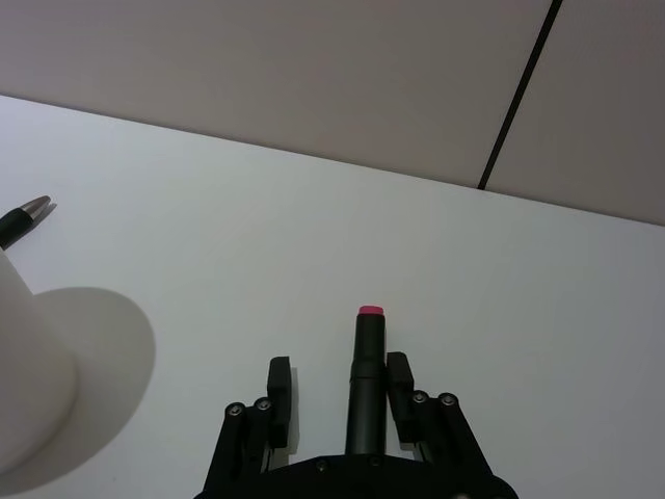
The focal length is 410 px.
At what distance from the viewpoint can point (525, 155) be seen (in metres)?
0.24

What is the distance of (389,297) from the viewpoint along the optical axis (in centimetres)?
21.7

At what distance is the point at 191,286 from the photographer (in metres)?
0.22

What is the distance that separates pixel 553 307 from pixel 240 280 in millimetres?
167

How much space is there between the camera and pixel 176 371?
0.19m

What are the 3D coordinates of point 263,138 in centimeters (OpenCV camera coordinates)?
(-4.8, -8.0, 29.4)

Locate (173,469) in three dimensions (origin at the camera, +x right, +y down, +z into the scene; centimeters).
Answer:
(-6.3, 8.8, 16.3)

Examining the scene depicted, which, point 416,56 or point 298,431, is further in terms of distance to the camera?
point 416,56

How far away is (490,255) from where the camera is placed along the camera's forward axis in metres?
0.23

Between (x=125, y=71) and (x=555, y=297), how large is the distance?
0.31 metres

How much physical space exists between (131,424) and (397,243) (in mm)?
161

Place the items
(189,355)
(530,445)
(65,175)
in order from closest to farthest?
(530,445) < (189,355) < (65,175)

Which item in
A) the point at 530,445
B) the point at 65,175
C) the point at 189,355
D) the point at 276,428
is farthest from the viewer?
the point at 65,175

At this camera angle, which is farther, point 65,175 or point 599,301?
point 65,175

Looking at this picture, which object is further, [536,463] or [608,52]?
[608,52]

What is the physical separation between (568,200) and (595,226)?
0.02 metres

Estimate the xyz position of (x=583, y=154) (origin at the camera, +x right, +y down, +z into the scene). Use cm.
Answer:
(14.5, -5.5, 23.2)

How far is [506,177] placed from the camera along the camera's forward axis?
10.20 inches

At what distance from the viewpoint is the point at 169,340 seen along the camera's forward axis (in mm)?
200

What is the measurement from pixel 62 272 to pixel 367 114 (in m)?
0.20

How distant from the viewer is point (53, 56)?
0.956 feet

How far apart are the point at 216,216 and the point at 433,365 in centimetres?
15.1

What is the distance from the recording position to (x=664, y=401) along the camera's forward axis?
0.18 m
